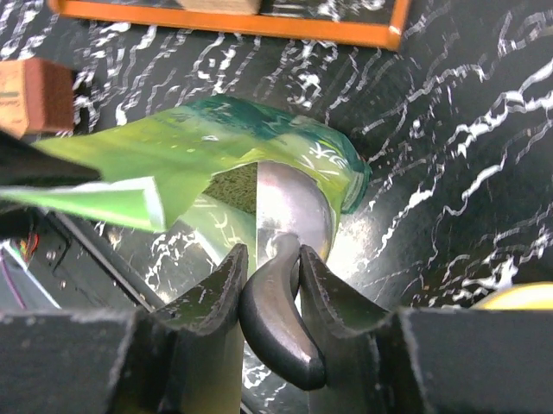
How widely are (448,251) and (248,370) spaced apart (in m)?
0.318

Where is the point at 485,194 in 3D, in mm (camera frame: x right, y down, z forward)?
(227, -18, 371)

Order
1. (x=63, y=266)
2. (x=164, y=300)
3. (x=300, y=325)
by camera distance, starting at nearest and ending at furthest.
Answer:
(x=300, y=325) → (x=164, y=300) → (x=63, y=266)

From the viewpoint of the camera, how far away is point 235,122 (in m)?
0.294

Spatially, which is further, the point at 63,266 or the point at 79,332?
the point at 63,266

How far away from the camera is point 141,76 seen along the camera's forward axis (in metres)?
0.492

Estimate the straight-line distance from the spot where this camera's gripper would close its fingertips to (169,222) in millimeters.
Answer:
57

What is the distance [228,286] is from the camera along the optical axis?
0.313 feet

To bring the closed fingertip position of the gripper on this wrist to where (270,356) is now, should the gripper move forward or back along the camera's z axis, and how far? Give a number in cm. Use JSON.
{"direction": "back", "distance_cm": 6.2}

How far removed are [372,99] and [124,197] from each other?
32.3 cm

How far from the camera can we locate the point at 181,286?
19.98 inches

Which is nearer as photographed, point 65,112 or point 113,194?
point 113,194

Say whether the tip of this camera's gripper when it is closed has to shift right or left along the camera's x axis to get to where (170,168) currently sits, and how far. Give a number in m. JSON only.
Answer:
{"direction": "left", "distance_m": 0.061}

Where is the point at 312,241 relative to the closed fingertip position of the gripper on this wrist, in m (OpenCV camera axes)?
(0.018, -0.004, 0.020)

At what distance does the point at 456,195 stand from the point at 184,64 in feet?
1.284

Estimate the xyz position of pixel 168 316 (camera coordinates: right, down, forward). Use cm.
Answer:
(-2.4, 2.3, 7.4)

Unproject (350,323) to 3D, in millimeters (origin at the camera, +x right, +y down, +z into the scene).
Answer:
(14, 23, 68)

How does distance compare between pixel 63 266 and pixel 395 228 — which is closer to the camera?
pixel 395 228

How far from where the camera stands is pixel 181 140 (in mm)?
244

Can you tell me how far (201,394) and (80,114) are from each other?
59.0 centimetres

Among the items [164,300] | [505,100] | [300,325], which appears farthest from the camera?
[164,300]

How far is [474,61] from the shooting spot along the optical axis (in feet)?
1.185

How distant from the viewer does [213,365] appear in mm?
62

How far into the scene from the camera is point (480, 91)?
0.362 meters

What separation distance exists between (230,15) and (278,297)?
417mm

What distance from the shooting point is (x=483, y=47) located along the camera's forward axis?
1.173 ft
